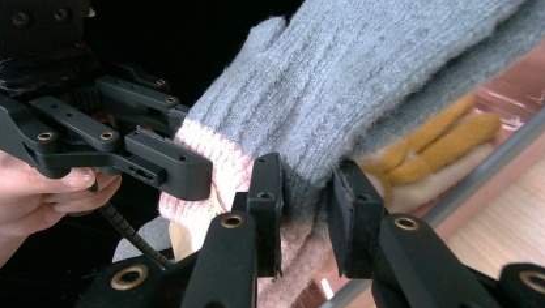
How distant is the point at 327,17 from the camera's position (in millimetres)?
129

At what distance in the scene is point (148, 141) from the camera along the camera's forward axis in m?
0.13

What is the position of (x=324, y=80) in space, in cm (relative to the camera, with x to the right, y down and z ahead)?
(2.0, -2.8, 10.7)

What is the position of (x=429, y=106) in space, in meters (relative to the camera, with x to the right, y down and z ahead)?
(0.052, -0.016, 0.094)

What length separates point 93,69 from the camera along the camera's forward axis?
16.3 cm

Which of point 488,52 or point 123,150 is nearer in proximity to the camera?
point 488,52

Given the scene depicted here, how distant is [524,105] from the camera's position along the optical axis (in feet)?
0.70

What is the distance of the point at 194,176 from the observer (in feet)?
0.41

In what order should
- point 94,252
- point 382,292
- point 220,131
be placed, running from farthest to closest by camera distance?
point 94,252
point 220,131
point 382,292

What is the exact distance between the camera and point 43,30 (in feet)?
0.49

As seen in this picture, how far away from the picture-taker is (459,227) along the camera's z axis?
20.5cm

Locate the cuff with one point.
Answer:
[298,243]

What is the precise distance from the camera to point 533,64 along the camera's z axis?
0.19 meters

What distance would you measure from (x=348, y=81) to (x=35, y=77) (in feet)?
0.50

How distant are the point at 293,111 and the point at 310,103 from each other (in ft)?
0.04

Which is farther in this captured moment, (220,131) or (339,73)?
(220,131)

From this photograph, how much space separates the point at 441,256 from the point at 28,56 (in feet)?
0.66

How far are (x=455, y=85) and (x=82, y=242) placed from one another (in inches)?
58.57
